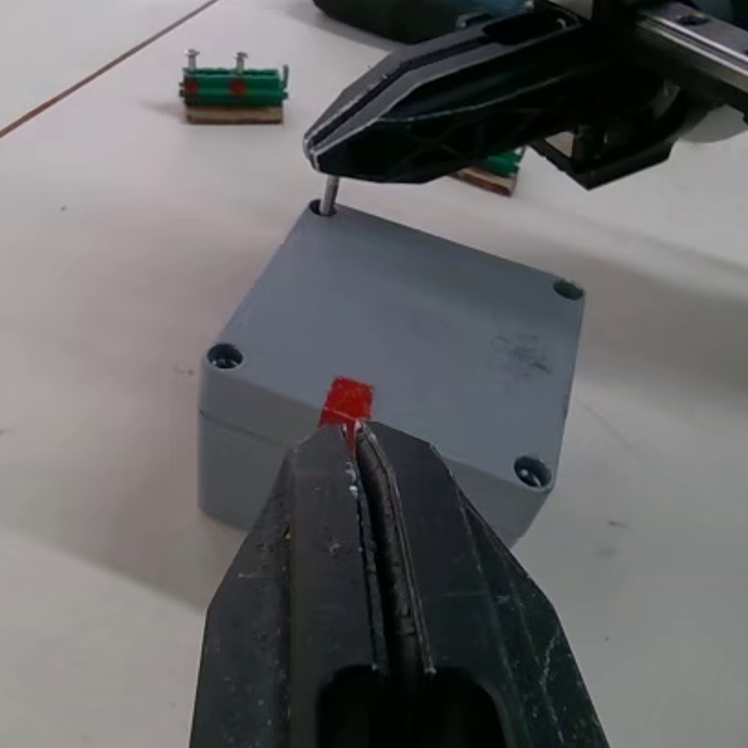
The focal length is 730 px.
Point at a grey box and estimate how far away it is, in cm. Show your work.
Position in the image: (459, 334)
Edge pixels: (208, 353), (566, 412)
Apparent size = √((566 − 208)² + (412 − 353)²) = 363 px
Physical size ≈ 7.9 cm
Depth = focal length × physical size ÷ apparent size = 730 × 7.9 ÷ 363 = 15.9 cm
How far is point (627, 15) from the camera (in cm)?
16.5
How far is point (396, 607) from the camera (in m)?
0.06
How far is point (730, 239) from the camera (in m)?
0.32
